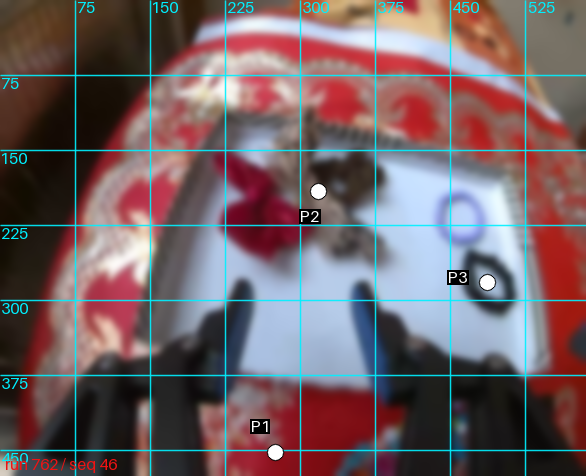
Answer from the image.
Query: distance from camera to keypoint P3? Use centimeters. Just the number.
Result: 23
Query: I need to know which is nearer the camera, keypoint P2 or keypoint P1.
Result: keypoint P1
